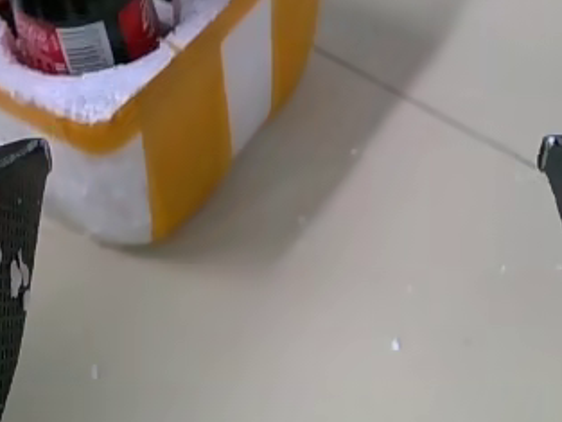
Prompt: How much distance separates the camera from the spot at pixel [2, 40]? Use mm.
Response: It's roughly 243 mm from the lens.

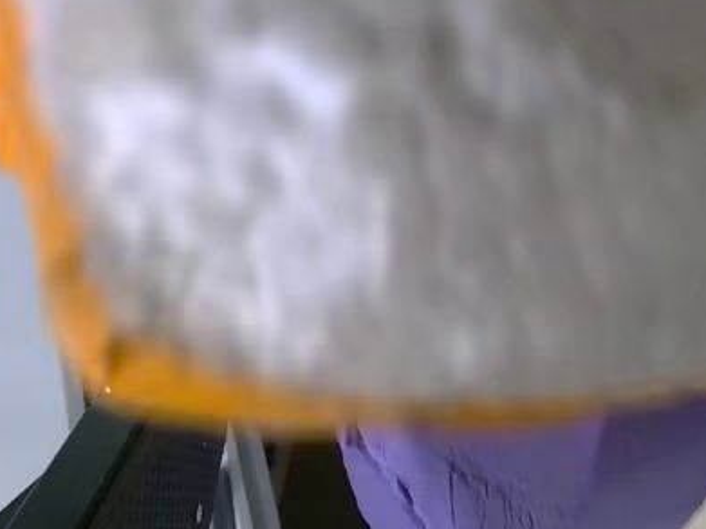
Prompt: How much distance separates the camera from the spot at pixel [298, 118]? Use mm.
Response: It's roughly 56 mm from the lens.

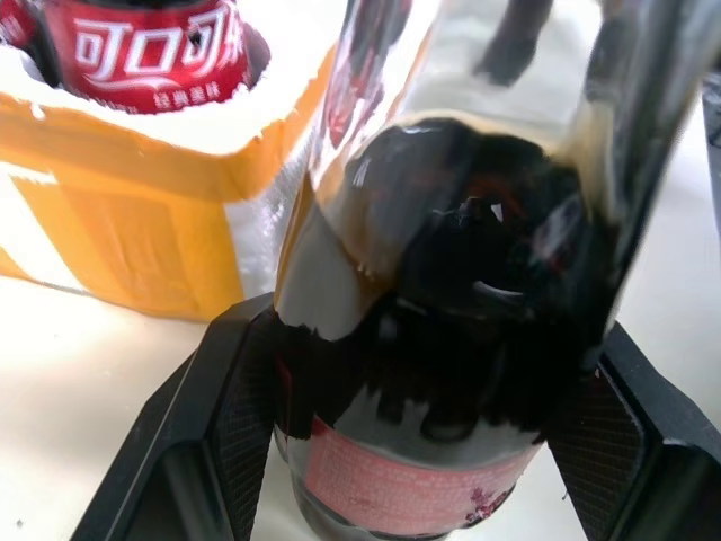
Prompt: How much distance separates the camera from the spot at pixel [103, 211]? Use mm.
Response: It's roughly 120 mm from the lens.

